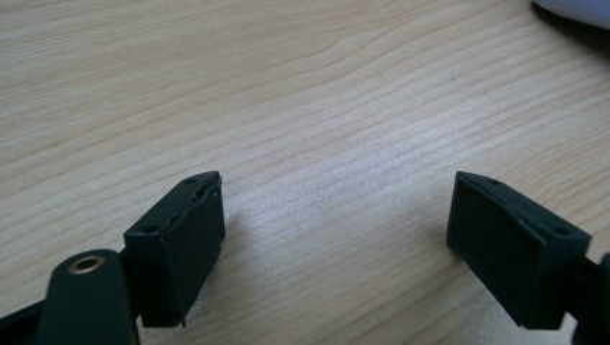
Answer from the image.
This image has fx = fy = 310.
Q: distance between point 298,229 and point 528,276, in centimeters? 6.5 centimeters
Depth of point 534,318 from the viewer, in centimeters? 6.1 centimeters
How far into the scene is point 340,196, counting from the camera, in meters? 0.112 meters
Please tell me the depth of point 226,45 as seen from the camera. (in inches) 5.9 inches
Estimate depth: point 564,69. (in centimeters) 14.1 centimeters
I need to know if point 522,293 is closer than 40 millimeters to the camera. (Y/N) N
